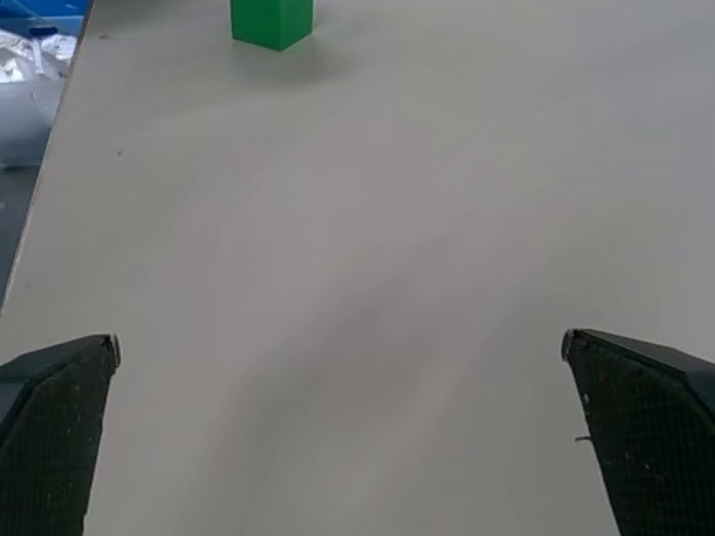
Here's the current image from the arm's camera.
Q1. If I'm looking through this camera, how far away is the spot at pixel (644, 389), in cm? Answer in a sentence.
A1. In this image, the depth of the spot at pixel (644, 389) is roughly 8.3 centimeters.

Q2. Determine whether the spot at pixel (48, 493) is positioned farther from the camera than the spot at pixel (424, 323). Write 1 for yes and 0 for no.
A2. 0

Q3. Tell me how far it is between the spot at pixel (93, 313) and the spot at pixel (282, 475). (Unit: cm) Answer in a sentence.
A3. From the spot at pixel (93, 313) to the spot at pixel (282, 475) it is 8.0 centimeters.

Q4. In this picture, how far from the camera is the spot at pixel (409, 313), in cm? Answer in a sentence.
A4. Along the camera's viewing axis, the spot at pixel (409, 313) is 19.9 centimeters out.

Q5. Estimate the camera's range to the spot at pixel (93, 313). (Unit: cm) Answer in a sentence.
A5. The spot at pixel (93, 313) sits 19.2 centimeters from the camera.

